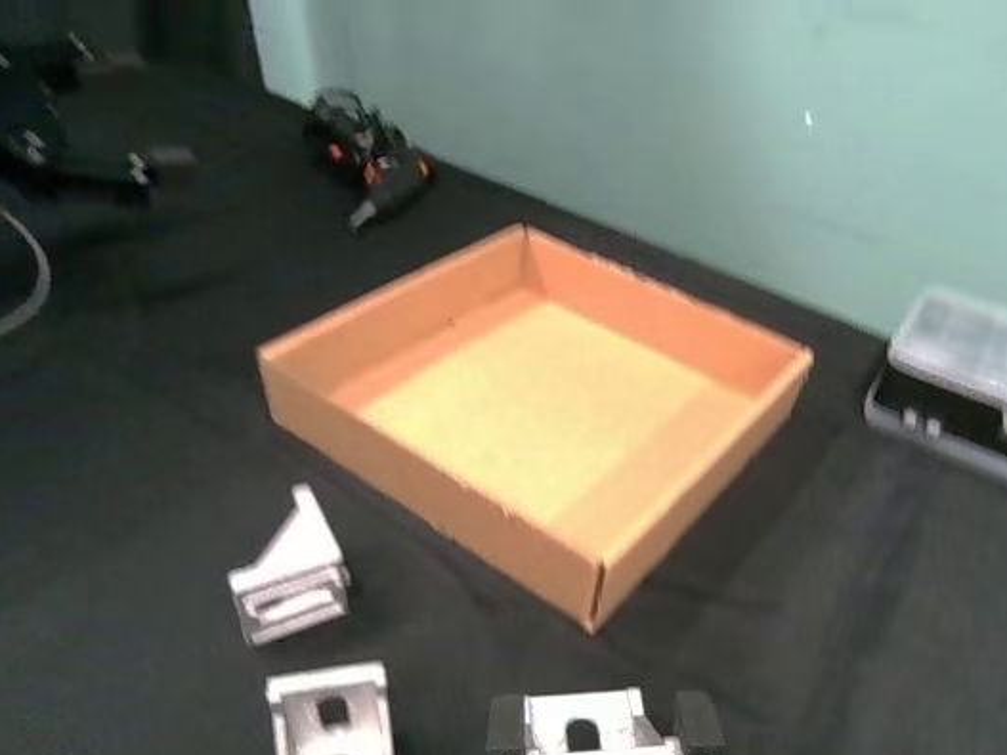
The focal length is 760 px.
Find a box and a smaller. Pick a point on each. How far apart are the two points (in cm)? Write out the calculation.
Box: at (549, 402), depth ≈ 40.9 cm
Smaller: at (293, 591), depth ≈ 27.5 cm
Offset in the image plane ≈ 12.4 cm
Depth offset = 40.9 − 27.5 = 13.4 cm
Straight-line distance = √(offset in the image plane² + depth offset²) = √(12.4² + 13.4²) = 18.3 cm
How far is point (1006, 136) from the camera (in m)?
0.626
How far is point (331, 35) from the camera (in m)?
1.058
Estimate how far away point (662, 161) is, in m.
0.835
